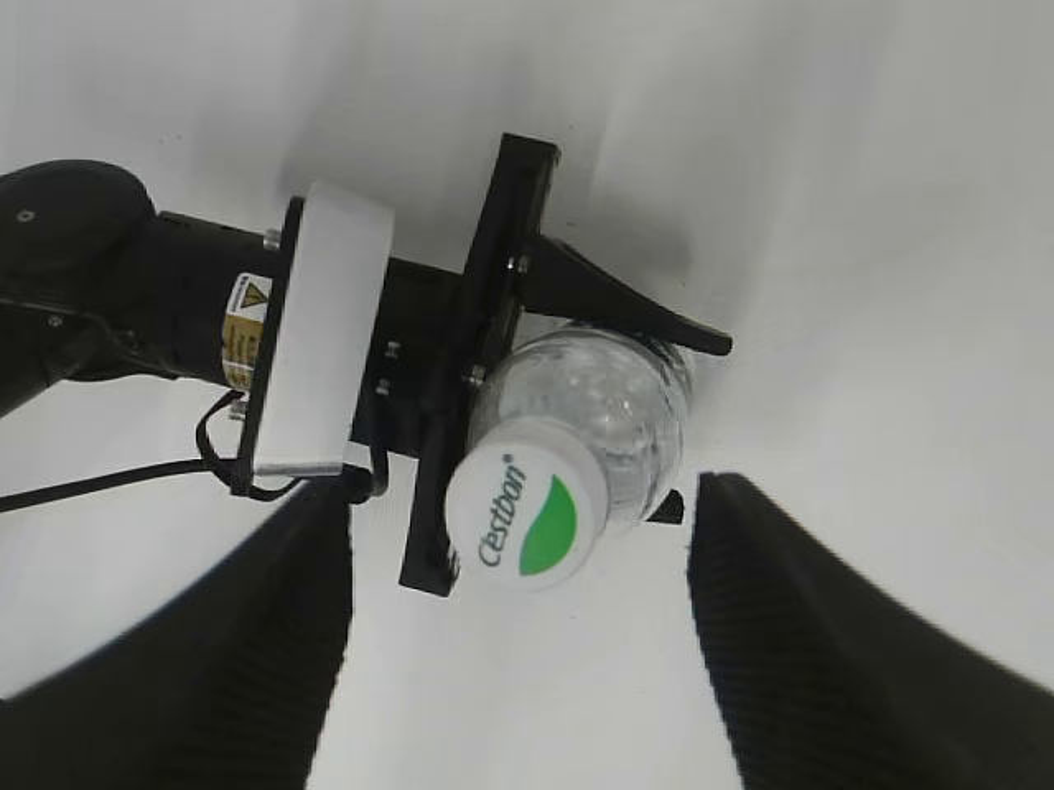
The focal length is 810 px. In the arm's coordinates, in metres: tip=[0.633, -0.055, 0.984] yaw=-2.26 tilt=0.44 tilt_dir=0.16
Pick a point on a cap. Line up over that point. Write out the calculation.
Cap: pixel (527, 519)
Where the gripper would land: (566, 488)
Gap right in the image ~ -0.007 m
Gap up in the image ~ -0.006 m
Image right, in the arm's axes = (cos(yaw), sin(yaw)) = (cos(-2.26), sin(-2.26)) = (-0.636, -0.772)
Image up, in the arm's axes = (-sin(yaw), cos(yaw)) = (0.772, -0.636)
Move = gap right * image right + gap up * image up = -0.007 * (-0.636, -0.772) + (-0.006) * (0.772, -0.636) = (0.000, 0.009) m
Target = tip + move = (0.633, -0.055) + (0.000, 0.009) = (0.633, -0.046) m
Length of the move = sqrt(0.000**2 + 0.009**2) = 0.009 m
Already lined up (within 0.02 m)? 0.009 < 0.02, so yes
